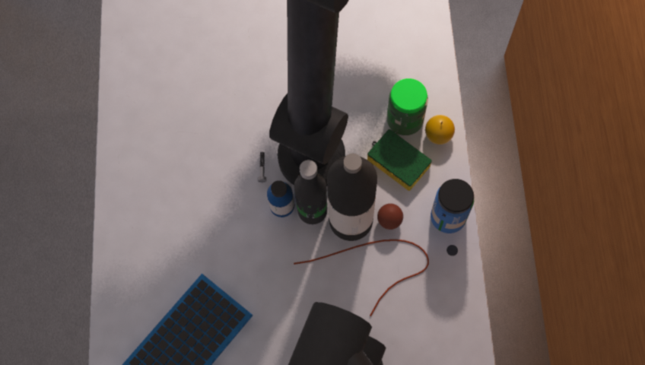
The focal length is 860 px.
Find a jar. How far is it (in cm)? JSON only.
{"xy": [407, 106], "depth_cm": 168.1}
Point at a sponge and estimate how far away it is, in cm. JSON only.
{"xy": [398, 160], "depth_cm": 173.5}
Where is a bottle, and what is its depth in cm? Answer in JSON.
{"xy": [310, 194], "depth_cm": 158.0}
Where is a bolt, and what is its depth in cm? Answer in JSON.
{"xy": [262, 172], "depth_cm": 175.2}
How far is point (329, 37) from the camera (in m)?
1.32
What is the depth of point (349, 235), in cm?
167.7
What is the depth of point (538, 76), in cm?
241.5
